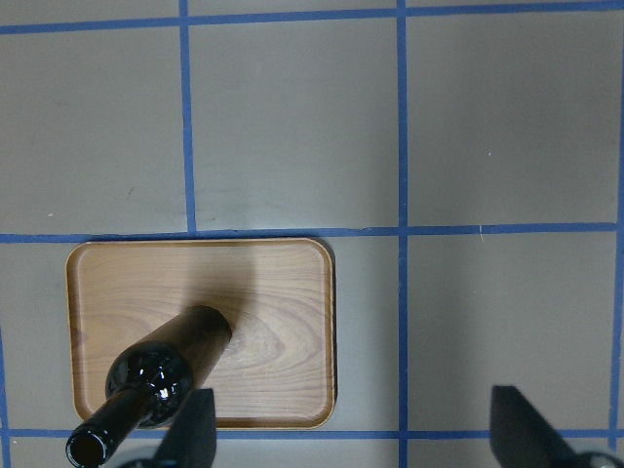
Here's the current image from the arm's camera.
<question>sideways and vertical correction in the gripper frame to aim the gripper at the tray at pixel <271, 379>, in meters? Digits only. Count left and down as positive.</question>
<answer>[0.064, 0.151]</answer>
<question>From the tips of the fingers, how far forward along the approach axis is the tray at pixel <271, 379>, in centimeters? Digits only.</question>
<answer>35.9</answer>
